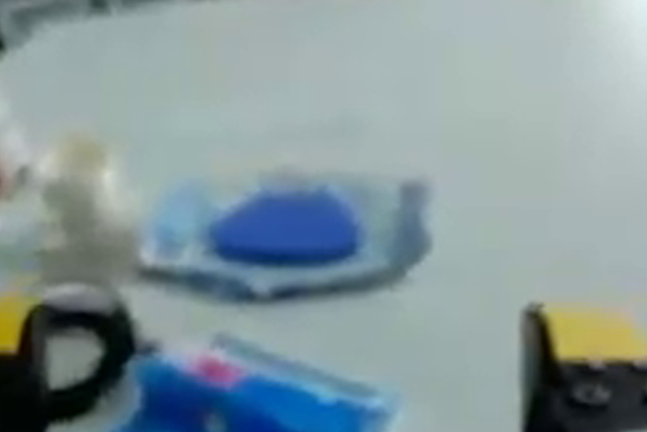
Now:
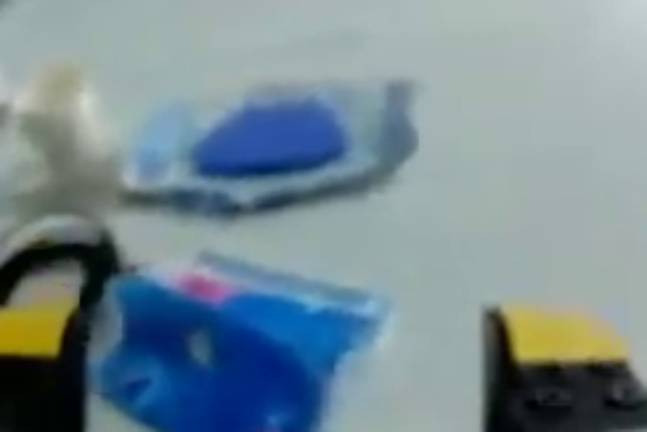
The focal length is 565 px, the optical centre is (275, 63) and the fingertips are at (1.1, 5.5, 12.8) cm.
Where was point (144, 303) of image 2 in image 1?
[161, 382]
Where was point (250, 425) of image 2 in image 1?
out of view
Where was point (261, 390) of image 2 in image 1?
out of view
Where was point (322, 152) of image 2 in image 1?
[336, 247]
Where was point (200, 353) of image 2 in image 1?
[214, 430]
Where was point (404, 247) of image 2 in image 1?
[415, 345]
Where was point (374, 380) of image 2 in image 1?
out of view
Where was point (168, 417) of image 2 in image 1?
out of view
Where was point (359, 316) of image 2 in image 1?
[369, 409]
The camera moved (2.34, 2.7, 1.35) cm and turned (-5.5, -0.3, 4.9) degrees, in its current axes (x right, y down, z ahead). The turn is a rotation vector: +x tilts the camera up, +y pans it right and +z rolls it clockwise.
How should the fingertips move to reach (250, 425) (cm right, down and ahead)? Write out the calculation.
Same point in image 1: out of view, so can't triangulate
Depth ≈ 21.0 cm
Right of the camera ≈ -1.1 cm
Down from the camera ≈ 15.8 cm
Offset = (right, down, depth) − fingertips = (-1.1, 15.8, 21.0) − (1.1, 5.5, 12.8) = (-2.2, 10.3, 8.2) cm
Would closing now pinch that exact spot? no
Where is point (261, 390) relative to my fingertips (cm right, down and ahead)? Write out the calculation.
Same point in image 1: out of view, so can't triangulate
Depth ≈ 22.3 cm
Right of the camera ≈ -0.6 cm
Down from the camera ≈ 14.7 cm
Offset = (right, down, depth) − fingertips = (-0.6, 14.7, 22.3) − (1.1, 5.5, 12.8) = (-1.7, 9.2, 9.5) cm
Would closing now pinch that exact spot? no
